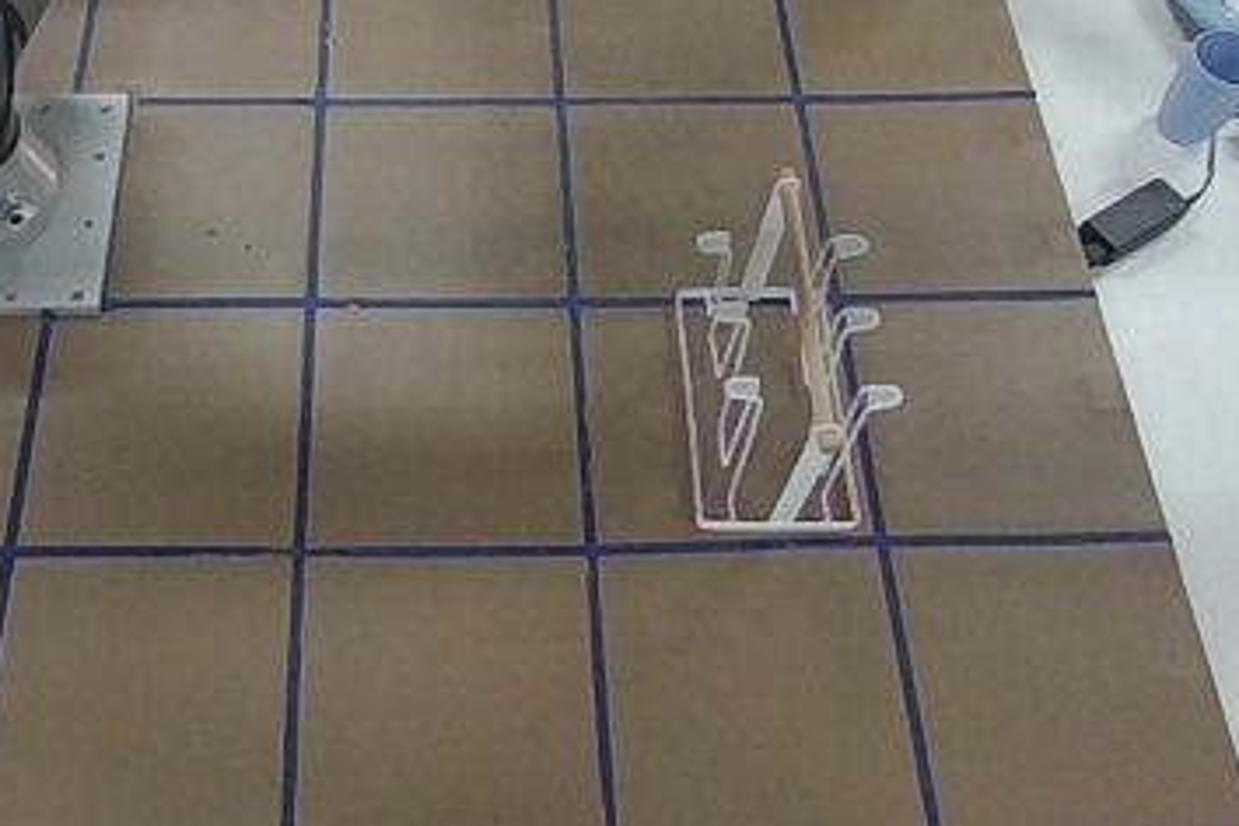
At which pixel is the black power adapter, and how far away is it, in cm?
(1114, 229), 128.5 cm
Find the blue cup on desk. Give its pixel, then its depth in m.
(1226, 68), 1.311 m
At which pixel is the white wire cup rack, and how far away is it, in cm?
(771, 425), 111.4 cm
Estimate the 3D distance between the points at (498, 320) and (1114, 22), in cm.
82.9
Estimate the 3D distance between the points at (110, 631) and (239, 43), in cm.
63.2
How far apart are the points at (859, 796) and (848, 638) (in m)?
0.122
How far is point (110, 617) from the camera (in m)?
1.037
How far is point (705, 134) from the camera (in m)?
1.275
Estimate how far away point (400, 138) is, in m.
1.279
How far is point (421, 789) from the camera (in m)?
0.972
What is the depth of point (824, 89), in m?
1.304
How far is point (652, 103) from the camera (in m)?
1.299
